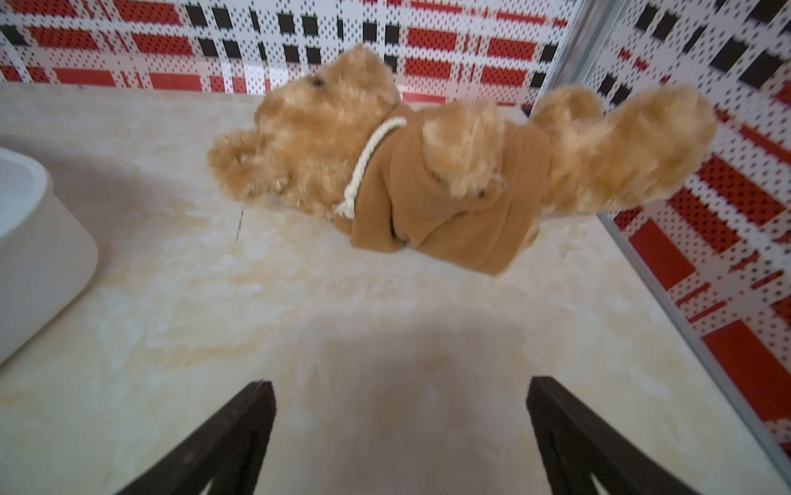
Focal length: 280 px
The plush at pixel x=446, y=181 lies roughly 85mm from the fingertips.
